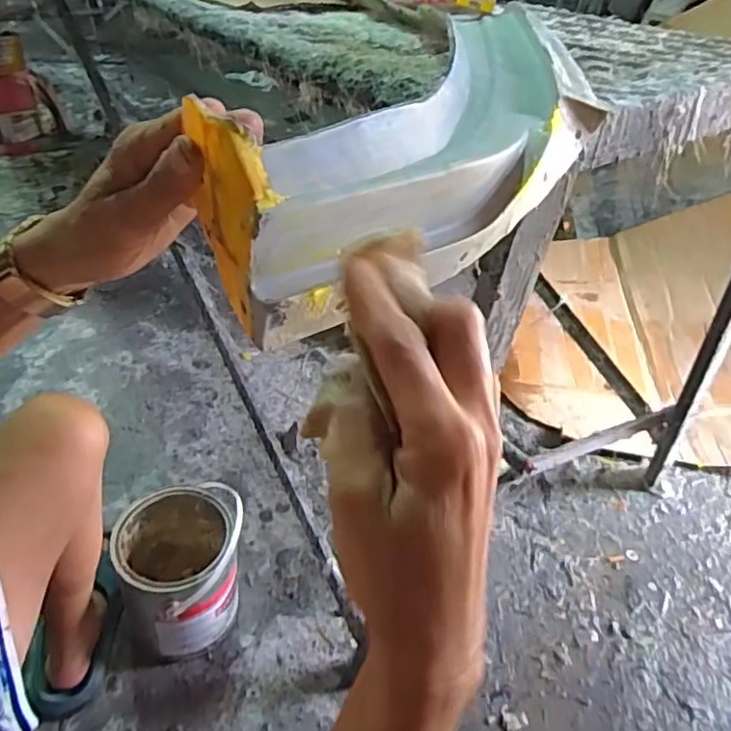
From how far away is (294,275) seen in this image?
0.950 ft

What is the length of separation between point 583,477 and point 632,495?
0.09 meters

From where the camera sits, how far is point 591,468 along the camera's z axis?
50.71 inches

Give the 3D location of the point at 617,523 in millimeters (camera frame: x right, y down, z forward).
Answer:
(477, 296, 1200)

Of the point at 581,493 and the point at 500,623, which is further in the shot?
the point at 581,493

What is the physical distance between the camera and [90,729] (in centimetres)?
87.5

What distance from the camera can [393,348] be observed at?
0.739 ft

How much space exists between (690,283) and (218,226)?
5.410ft

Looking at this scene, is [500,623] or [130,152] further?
[500,623]

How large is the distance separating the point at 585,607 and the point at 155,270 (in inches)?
51.65

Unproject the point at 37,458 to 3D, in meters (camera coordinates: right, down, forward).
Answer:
(-0.317, 0.089, 0.606)

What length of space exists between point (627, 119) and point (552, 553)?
33.26 inches

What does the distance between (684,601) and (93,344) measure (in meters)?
1.31

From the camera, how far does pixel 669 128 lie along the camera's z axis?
530 millimetres

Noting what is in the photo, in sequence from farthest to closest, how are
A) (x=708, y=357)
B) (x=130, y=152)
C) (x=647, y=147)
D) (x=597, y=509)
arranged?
(x=597, y=509) → (x=708, y=357) → (x=647, y=147) → (x=130, y=152)

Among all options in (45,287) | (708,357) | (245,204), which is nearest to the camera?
(245,204)

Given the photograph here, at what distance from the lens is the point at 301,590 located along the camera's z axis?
3.421ft

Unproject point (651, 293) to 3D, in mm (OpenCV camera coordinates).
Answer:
(776, -197, 1692)

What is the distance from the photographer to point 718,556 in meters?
1.16

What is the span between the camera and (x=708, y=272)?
161.8 cm

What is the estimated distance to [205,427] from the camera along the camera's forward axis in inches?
50.18

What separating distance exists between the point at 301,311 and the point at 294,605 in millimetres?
847

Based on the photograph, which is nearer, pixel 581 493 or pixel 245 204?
pixel 245 204
